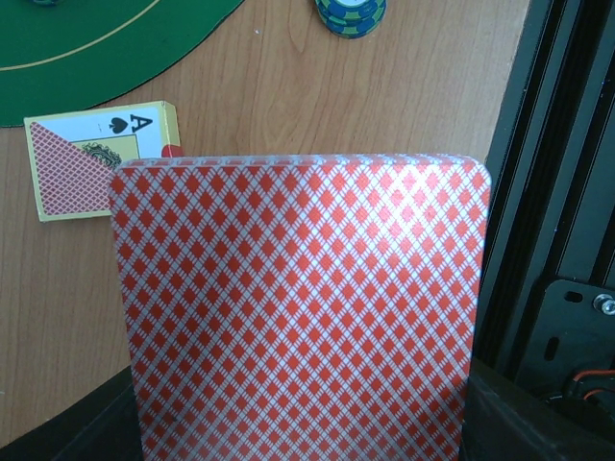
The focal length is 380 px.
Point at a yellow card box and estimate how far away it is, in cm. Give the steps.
Pixel: (75, 148)
Edge pixels: (32, 171), (179, 152)
Span in pixels = √((179 - 32)² + (171 - 152)²) = 148 px
Physical span ≈ 9.3 cm
Depth = focal length · physical span / span in pixels = 380 · 9.3 / 148 = 23.9 cm
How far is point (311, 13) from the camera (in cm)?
22.4
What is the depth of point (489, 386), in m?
0.068
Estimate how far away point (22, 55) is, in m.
0.240
